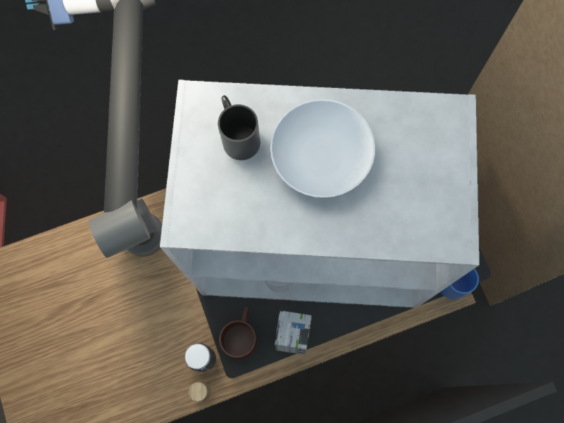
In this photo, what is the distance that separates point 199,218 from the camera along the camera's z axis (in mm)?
1100

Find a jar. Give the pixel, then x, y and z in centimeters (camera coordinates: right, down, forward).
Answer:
(200, 357), at (-18.2, 32.7, 146.7)

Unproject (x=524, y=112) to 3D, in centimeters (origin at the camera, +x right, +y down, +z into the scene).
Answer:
(60.1, -24.6, 162.8)

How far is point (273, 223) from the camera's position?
3.597 feet

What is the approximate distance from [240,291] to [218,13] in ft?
4.891

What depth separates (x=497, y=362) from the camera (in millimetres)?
2307

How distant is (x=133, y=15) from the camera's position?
1.426m

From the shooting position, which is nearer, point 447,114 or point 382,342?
point 447,114

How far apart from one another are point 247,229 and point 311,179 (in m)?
0.138

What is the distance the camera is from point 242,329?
159.1cm

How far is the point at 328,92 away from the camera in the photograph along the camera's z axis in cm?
116.0

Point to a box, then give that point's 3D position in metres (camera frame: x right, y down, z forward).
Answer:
[292, 332], at (0.023, 0.257, 1.393)

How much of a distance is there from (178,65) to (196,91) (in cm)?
153.8

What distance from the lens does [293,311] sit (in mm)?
1606

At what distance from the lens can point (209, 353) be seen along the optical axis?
57.95 inches

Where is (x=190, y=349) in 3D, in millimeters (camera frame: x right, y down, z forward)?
(-205, 309, 1472)

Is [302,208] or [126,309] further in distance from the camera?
[126,309]

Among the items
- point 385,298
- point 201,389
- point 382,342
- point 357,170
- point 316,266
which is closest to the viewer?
point 357,170

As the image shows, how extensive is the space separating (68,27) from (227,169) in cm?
187.4
